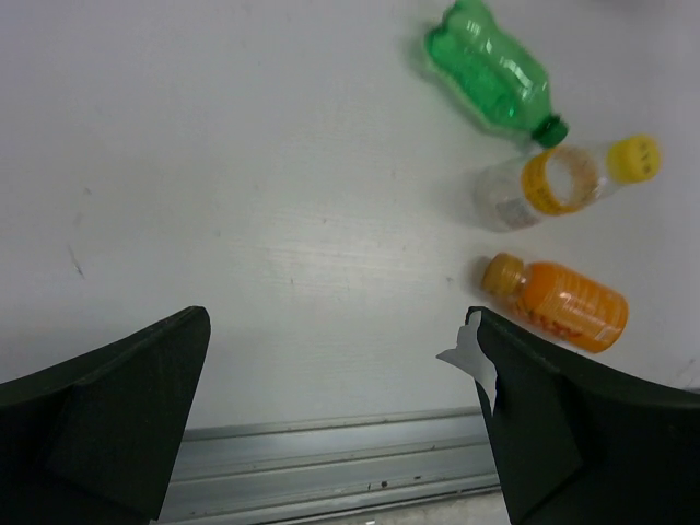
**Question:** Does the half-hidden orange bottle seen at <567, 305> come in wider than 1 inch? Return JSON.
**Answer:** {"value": true}

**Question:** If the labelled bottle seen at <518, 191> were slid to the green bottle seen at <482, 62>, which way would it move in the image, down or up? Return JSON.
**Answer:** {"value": "up"}

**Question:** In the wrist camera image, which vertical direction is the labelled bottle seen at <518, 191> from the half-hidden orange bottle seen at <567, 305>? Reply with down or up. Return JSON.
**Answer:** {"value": "up"}

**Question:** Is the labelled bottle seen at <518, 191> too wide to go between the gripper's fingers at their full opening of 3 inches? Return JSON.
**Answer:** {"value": false}

